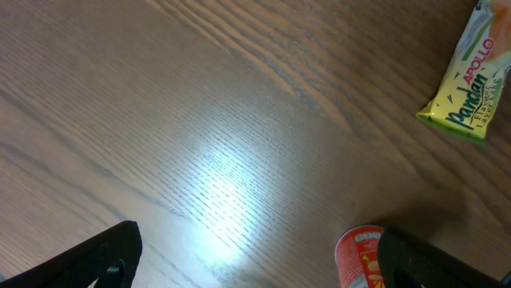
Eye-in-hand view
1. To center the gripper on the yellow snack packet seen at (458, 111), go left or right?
I'm going with right.
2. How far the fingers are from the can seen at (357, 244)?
That's about 7.0 in.
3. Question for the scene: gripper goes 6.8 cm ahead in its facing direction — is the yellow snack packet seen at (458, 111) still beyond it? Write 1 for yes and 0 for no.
1
